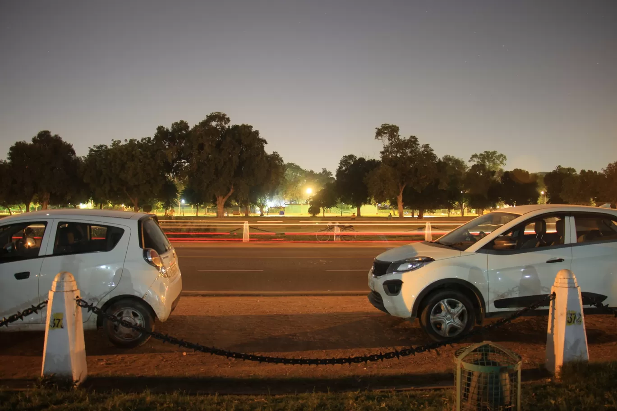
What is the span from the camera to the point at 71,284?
4664mm

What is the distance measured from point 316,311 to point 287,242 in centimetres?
1509

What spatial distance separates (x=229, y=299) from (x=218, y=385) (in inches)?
179

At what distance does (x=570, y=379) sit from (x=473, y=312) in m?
1.68

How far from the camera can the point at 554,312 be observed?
16.4ft

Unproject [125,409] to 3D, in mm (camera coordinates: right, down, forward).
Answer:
(-1561, 1738, 3969)

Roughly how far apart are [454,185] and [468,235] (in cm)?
6705

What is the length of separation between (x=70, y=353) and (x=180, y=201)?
70.9 meters

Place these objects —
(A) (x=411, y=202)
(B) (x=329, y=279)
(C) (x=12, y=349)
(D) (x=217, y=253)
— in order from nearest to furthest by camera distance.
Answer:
(C) (x=12, y=349) < (B) (x=329, y=279) < (D) (x=217, y=253) < (A) (x=411, y=202)

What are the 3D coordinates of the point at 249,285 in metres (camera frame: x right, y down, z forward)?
(-1.42, 1.91, 11.16)

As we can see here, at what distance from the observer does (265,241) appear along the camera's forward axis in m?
24.0

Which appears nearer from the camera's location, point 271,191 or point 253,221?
point 253,221

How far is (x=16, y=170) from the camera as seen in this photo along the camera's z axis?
51.4m

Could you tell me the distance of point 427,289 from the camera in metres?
6.08

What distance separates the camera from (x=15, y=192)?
2072 inches

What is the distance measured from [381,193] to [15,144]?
139 feet

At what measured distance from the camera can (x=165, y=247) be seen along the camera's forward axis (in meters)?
6.73

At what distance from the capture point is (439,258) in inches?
245

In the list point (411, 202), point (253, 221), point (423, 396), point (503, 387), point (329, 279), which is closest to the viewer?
point (503, 387)

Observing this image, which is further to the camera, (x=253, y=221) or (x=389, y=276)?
(x=253, y=221)

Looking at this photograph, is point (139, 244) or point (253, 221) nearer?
point (139, 244)

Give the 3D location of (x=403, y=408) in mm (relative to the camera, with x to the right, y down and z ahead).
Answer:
(819, 1748, 4000)

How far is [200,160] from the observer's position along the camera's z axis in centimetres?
5009
